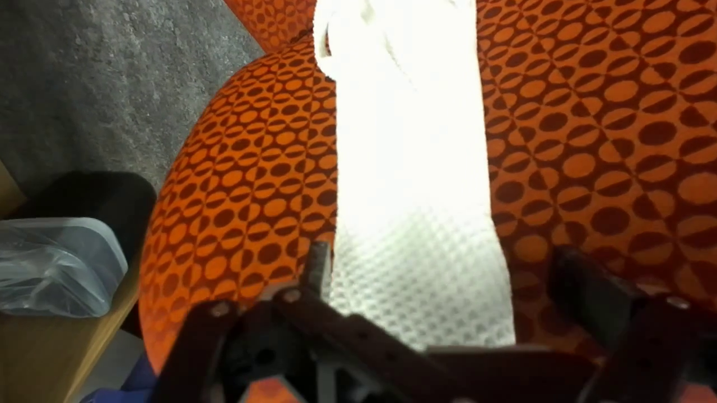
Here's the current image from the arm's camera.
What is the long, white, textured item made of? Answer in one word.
Fabric
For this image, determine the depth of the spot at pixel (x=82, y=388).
Close to 1.137m.
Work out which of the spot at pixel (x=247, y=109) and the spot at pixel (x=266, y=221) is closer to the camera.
The spot at pixel (x=266, y=221) is nearer the lens.
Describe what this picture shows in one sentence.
A white textured cloth lies on an orange surface with a dark circular pattern, with black gripper parts at the bottom and a clear plastic container on the left.
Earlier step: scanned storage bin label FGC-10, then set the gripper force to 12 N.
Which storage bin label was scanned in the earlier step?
The scanned storage bin label was FGC-10.
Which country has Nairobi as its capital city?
Nairobi is the capital city of Kenya.
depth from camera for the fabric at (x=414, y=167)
Roughly 0.196m from the viewpoint.
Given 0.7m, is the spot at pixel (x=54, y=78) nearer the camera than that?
No
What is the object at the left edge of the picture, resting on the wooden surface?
A clear plastic container
